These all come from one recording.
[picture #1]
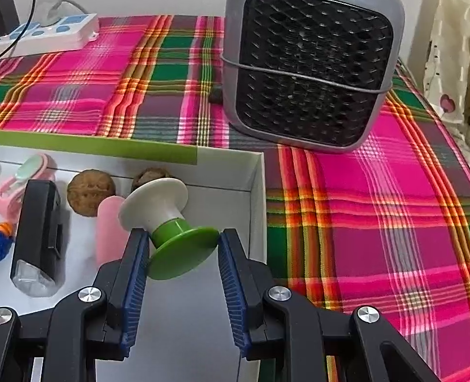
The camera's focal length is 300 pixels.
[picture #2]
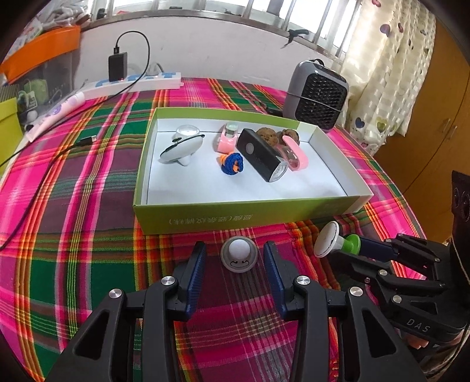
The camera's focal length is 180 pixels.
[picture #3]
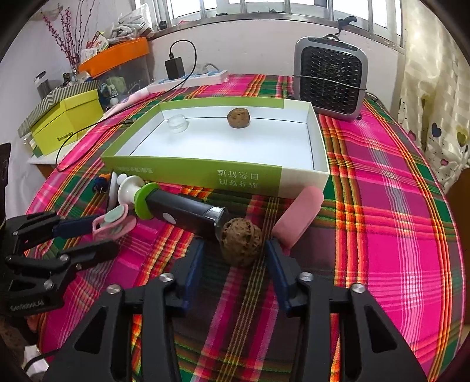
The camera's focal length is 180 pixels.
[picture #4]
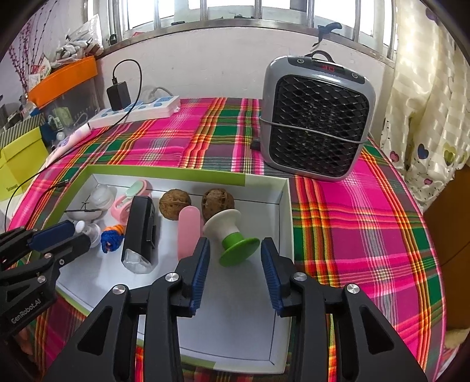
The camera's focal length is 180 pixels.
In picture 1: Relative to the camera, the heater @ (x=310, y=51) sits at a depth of 16.0 cm.
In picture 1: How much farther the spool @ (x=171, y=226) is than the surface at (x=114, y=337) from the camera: 4.8 cm.
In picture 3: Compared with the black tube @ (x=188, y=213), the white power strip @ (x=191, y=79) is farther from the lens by 27.7 cm.
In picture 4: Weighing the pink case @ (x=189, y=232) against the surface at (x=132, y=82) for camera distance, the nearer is the pink case @ (x=189, y=232).
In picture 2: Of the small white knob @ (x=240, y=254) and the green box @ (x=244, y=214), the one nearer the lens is the small white knob.
